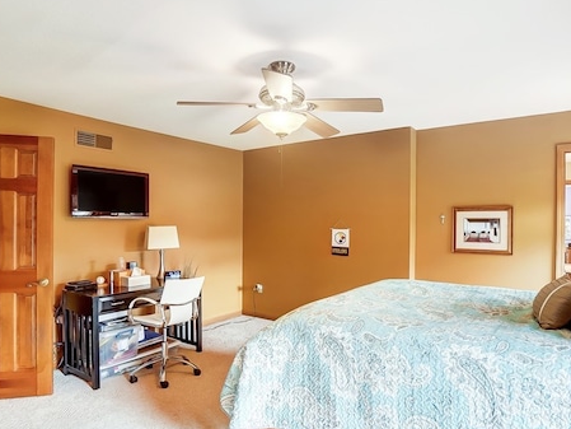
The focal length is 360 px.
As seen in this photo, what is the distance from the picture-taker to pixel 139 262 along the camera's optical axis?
14.4 ft

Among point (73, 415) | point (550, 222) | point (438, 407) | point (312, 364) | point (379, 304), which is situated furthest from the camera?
point (550, 222)

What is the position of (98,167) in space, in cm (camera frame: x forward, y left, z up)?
(404, 191, 49)

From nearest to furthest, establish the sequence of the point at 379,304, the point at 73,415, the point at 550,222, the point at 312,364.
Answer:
the point at 312,364
the point at 379,304
the point at 73,415
the point at 550,222

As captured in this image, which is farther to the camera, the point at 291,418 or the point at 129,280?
the point at 129,280

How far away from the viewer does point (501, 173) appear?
3.55 metres

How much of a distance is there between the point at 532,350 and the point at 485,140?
9.27ft

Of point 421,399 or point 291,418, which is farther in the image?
point 291,418

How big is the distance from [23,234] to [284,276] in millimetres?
2869

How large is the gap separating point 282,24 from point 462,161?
8.84 ft

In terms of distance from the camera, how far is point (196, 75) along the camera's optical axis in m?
2.72

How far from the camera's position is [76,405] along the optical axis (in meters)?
2.93

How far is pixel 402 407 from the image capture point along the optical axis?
1597mm

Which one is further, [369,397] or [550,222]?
[550,222]

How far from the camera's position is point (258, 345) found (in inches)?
78.9

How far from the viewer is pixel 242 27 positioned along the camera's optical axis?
2.02m

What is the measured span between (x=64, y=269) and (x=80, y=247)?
25 centimetres

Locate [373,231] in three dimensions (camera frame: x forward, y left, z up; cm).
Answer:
(422, -106, -20)

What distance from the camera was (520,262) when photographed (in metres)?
3.44

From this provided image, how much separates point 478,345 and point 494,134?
2849mm

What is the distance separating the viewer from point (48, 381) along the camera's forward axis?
3.15 meters

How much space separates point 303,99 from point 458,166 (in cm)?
220

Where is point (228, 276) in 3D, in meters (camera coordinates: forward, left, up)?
(5.34, 0.79, -0.90)
